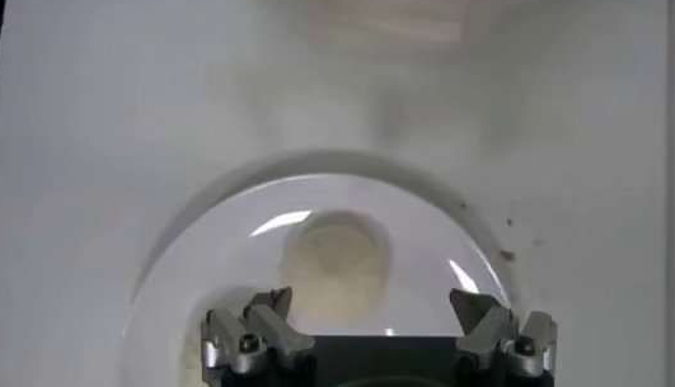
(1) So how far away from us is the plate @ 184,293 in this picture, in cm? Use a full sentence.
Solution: The plate @ 184,293 sits 32.9 cm from the camera.
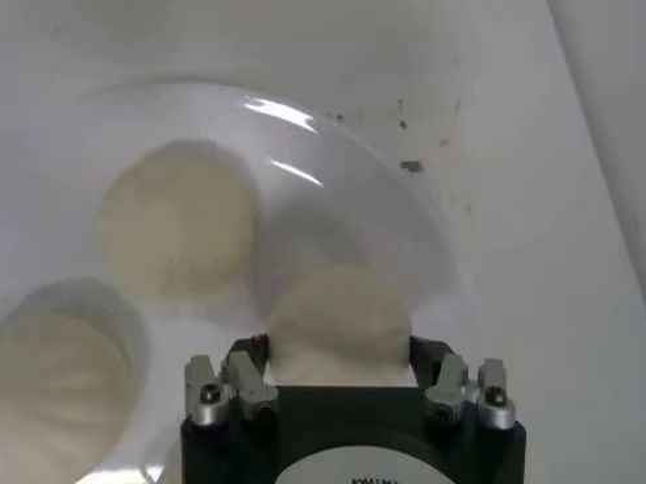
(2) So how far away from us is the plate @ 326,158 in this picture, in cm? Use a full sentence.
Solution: The plate @ 326,158 sits 26.7 cm from the camera.
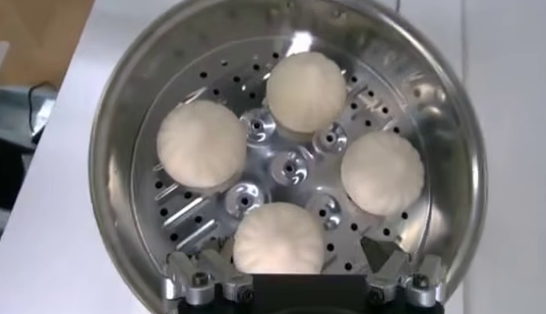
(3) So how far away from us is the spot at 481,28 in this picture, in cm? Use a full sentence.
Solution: The spot at 481,28 sits 56.4 cm from the camera.
